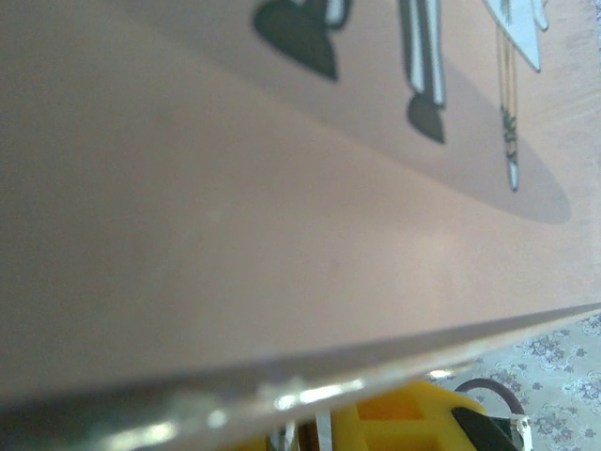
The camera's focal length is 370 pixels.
[request] Roughly how far is the point at (568, 405) from the point at (543, 386) in the actual scene?
(A) 8.7 cm
(B) 3.8 cm
(C) 5.7 cm
(D) 13.1 cm
[reply] (B) 3.8 cm
[request] So how far away from us is the point at (494, 360) in this picture?
(A) 91.6 cm
(B) 60.4 cm
(C) 139.1 cm
(D) 211.2 cm
[reply] (B) 60.4 cm
[request] Taking depth into account, what's the distance between the point at (568, 336) and the point at (563, 345)?
(A) 1.5 cm
(B) 3.4 cm
[reply] (A) 1.5 cm
